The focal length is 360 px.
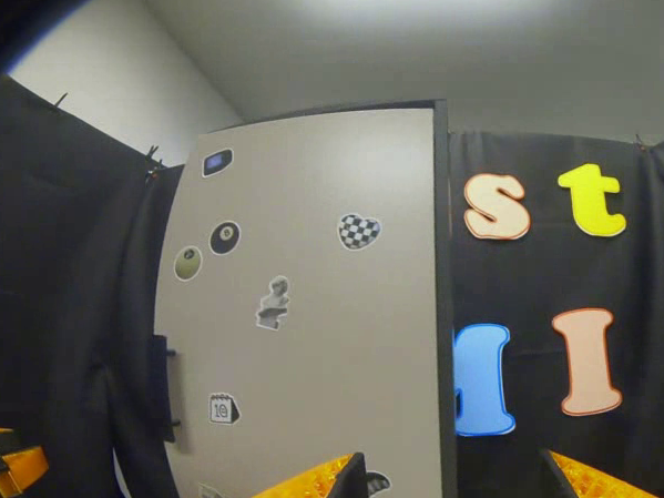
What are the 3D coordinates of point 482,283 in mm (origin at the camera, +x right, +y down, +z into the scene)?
(420, 104, 934)

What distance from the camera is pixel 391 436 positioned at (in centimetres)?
31.6

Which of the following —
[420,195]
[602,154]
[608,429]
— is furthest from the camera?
[602,154]

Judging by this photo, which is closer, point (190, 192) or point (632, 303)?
point (190, 192)

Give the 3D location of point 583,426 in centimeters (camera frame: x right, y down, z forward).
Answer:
(65.0, 53.4, 66.7)

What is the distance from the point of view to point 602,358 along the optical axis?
2.364 feet

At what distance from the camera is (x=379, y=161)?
0.44 m

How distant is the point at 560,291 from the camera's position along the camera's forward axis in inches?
33.30

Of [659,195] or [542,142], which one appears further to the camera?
[542,142]

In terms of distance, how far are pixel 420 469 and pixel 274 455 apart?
164mm

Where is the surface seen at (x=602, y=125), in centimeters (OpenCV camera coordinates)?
(101.4, -64.3, 108.3)

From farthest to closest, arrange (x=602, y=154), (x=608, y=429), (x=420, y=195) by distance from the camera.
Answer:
(x=602, y=154)
(x=608, y=429)
(x=420, y=195)

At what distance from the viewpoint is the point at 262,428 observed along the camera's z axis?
35.2cm

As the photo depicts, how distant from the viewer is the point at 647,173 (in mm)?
885

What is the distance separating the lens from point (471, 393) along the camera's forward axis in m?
0.81

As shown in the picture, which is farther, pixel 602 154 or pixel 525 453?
pixel 602 154

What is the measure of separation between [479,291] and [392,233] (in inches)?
25.49

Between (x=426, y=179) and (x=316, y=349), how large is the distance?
0.26 metres

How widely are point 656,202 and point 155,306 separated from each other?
136.3 cm

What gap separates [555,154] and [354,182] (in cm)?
102.6

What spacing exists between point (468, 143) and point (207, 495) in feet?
4.45

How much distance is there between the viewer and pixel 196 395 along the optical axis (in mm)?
388

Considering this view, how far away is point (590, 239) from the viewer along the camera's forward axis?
880 millimetres
